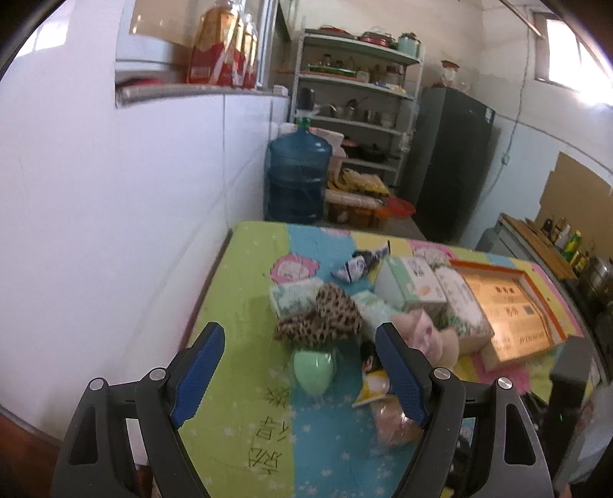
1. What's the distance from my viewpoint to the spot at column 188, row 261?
The spot at column 188, row 261 sits 29.1 cm from the camera.
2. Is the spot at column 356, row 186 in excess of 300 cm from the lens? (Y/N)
N
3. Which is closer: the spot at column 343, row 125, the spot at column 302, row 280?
For the spot at column 343, row 125 versus the spot at column 302, row 280, closer to the camera is the spot at column 302, row 280.
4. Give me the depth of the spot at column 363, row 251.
From the lens, the spot at column 363, row 251 is about 37.2 cm away.
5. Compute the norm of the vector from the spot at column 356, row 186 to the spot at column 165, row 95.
The actual distance between the spot at column 356, row 186 and the spot at column 165, row 95 is close to 137.3 cm.
